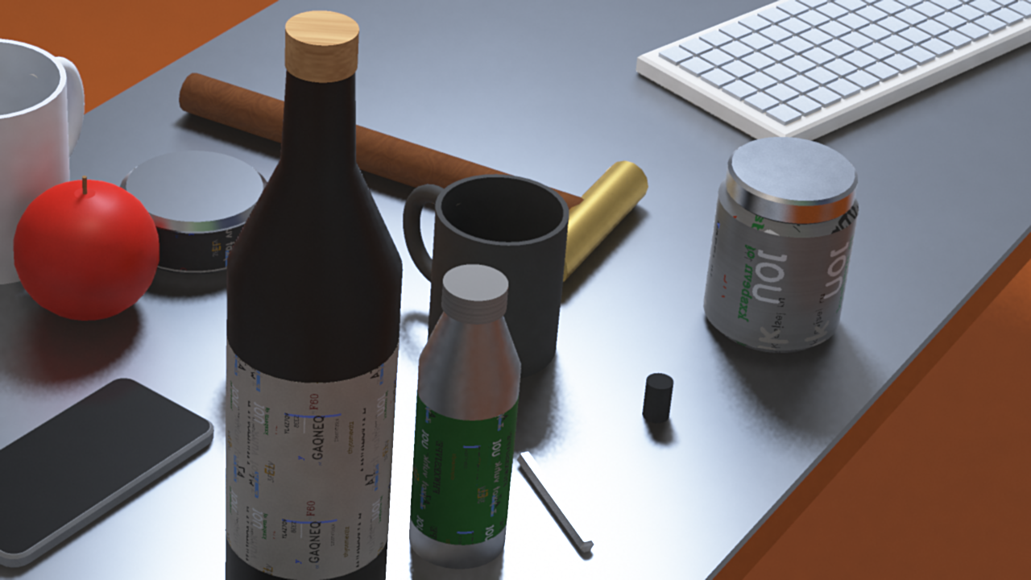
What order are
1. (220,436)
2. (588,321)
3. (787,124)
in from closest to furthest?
1. (220,436)
2. (588,321)
3. (787,124)

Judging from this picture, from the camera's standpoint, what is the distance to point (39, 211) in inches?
51.96

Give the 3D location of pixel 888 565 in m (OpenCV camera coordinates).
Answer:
(0.325, 0.241, 2.173)

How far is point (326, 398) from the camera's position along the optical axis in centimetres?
107.0

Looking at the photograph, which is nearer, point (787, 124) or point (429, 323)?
point (429, 323)

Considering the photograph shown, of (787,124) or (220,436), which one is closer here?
(220,436)

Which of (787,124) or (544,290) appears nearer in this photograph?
(544,290)

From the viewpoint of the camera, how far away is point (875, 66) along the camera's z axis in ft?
5.33

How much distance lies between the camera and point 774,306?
4.425 feet

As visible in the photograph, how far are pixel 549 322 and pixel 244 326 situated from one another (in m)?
0.30

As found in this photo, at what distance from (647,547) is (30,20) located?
1834mm

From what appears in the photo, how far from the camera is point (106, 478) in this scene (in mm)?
1227

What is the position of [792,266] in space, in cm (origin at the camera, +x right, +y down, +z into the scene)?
(14.9, -1.3, 133.4)

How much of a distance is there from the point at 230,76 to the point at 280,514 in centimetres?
54.2

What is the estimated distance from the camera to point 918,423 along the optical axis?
235.2 centimetres

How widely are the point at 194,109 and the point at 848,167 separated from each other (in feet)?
1.38

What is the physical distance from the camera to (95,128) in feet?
5.00

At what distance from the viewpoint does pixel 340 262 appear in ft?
3.42

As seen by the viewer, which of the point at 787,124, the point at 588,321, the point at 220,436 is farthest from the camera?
the point at 787,124

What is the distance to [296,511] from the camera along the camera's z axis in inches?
43.46

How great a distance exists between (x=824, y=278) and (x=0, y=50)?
1.557 ft

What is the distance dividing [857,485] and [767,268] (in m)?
0.96

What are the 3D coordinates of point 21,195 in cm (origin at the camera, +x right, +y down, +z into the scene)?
(-26.8, -5.1, 135.0)
